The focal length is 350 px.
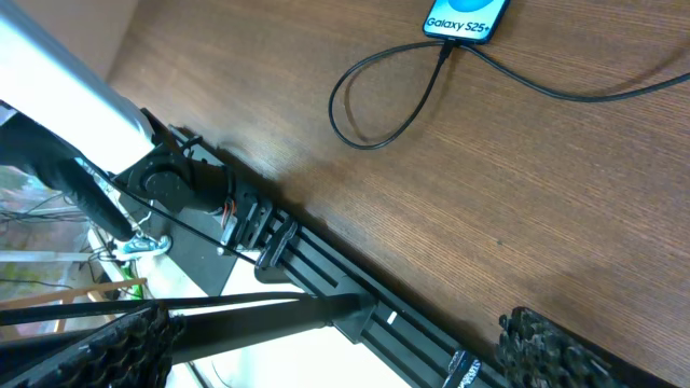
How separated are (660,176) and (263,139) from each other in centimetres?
42.0

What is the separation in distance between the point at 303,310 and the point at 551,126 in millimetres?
260

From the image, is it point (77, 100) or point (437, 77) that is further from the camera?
point (437, 77)

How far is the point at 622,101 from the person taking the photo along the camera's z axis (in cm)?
27.7

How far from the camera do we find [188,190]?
1.257 feet

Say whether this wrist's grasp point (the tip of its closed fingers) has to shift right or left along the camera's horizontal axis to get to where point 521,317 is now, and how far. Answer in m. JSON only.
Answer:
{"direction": "right", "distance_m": 0.046}

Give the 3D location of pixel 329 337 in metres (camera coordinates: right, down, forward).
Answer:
(-0.014, 0.159, 0.383)

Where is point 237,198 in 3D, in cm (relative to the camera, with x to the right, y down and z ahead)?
(-13.2, 0.7, 44.3)

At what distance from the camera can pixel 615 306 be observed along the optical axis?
258 mm

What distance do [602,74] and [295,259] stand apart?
1.130 ft

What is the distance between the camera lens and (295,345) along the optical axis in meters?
0.405

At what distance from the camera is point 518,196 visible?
30.6 centimetres

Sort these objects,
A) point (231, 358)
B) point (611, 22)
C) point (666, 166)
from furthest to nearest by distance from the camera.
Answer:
point (231, 358), point (611, 22), point (666, 166)

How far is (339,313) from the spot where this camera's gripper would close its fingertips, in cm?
22.7

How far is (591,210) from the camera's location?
276 millimetres

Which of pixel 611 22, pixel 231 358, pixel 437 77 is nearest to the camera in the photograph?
pixel 611 22

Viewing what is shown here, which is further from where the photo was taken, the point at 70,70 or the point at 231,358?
the point at 231,358

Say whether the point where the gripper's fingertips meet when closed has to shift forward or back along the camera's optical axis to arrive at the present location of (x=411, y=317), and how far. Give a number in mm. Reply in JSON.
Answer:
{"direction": "forward", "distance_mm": 233}

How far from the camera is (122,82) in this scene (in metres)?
0.757

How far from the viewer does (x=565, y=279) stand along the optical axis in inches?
10.93

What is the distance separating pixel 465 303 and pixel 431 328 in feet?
0.123

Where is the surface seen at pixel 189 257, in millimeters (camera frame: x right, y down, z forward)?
(-232, 97, 530)

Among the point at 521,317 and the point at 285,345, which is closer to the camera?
the point at 521,317

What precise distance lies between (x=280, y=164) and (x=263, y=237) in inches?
3.93

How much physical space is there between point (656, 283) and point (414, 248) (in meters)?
0.183

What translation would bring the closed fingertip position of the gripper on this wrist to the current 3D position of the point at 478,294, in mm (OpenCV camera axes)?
(121, 55, 215)

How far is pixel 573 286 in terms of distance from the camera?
10.78 inches
